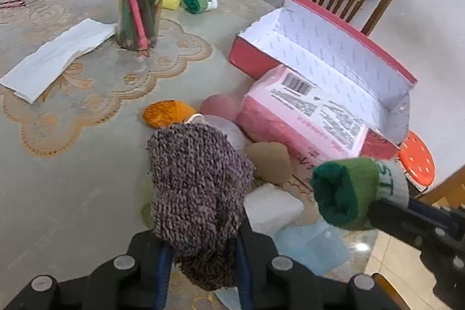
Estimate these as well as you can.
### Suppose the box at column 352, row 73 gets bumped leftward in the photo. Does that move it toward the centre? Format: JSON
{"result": "yes"}

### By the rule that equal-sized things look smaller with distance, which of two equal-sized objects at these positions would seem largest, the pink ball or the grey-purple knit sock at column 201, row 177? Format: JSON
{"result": "the grey-purple knit sock"}

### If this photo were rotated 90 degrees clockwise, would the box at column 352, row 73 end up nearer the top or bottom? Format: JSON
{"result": "bottom"}

